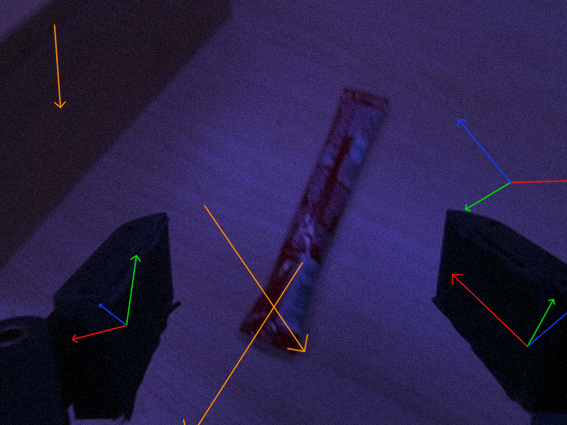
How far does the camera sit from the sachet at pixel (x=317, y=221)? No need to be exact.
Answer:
around 0.21 metres
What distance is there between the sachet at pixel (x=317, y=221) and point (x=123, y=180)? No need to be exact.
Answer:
around 0.11 metres
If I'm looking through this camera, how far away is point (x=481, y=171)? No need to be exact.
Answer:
around 0.23 metres
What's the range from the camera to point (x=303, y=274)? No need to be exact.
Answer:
around 0.19 metres
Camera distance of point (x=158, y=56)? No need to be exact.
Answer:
around 0.24 metres
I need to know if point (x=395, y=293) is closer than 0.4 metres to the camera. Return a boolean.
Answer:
true
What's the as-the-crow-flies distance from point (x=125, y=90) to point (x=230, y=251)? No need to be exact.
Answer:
around 0.11 metres
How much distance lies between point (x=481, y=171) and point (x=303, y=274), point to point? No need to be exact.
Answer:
around 0.12 metres
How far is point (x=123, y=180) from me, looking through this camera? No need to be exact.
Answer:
around 0.23 metres
